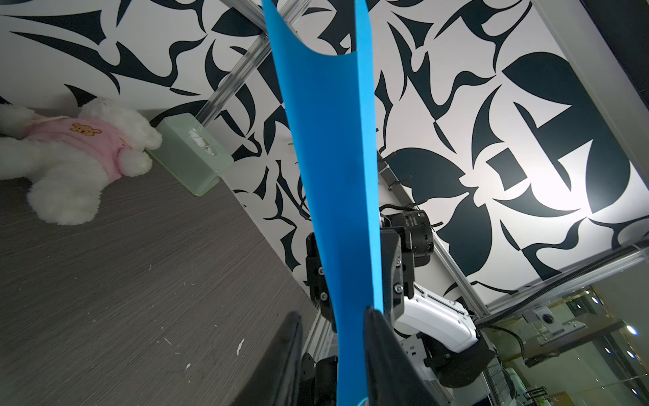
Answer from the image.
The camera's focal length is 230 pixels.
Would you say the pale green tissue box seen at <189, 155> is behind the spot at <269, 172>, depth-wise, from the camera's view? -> No.
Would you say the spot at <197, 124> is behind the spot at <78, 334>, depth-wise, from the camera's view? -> Yes.
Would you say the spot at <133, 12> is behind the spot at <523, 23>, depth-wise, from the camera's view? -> No.
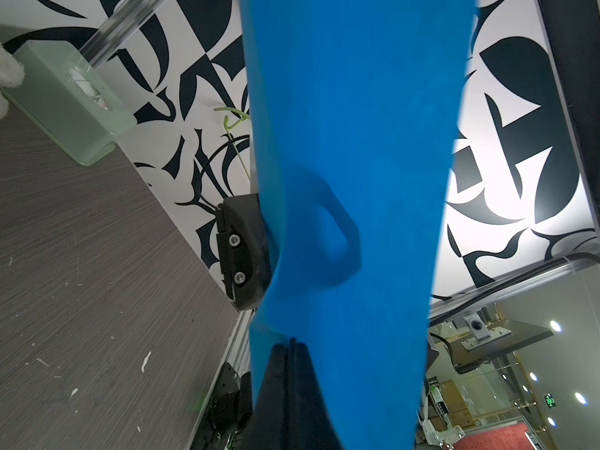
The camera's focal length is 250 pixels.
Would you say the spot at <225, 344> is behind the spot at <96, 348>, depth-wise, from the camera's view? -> Yes.
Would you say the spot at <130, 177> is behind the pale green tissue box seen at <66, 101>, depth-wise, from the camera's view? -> Yes.
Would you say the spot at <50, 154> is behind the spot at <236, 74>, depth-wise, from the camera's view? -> No.
